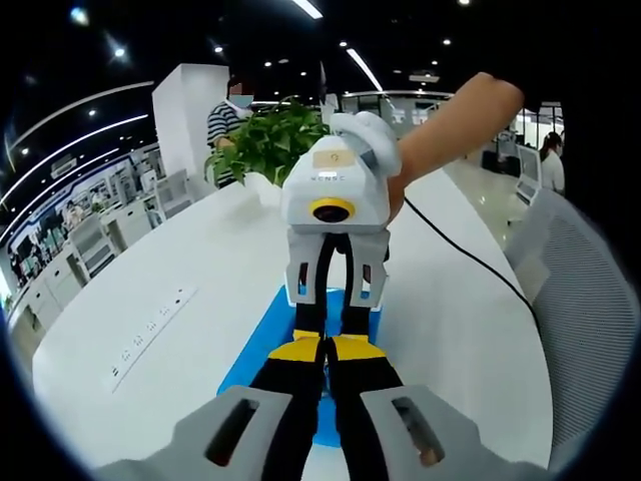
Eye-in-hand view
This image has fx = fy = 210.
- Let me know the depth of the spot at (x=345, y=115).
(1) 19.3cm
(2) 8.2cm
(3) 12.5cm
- 3
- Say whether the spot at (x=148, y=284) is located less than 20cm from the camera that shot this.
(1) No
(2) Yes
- 1
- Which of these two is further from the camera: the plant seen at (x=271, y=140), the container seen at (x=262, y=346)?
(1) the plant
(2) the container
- 1
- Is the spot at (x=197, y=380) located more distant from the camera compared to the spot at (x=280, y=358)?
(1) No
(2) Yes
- 2
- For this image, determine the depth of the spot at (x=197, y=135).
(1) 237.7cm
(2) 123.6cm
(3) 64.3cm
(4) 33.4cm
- 1
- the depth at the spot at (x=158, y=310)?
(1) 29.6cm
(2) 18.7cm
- 1
